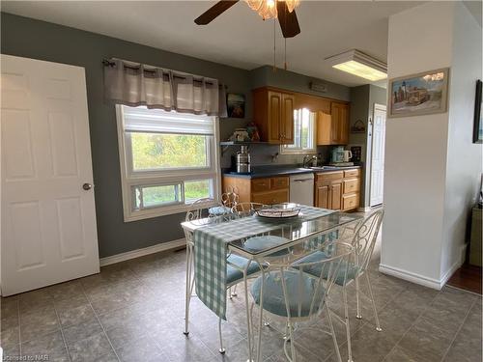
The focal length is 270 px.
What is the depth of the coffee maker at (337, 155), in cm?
526.2
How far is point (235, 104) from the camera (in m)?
3.846
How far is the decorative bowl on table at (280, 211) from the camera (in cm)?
188.6
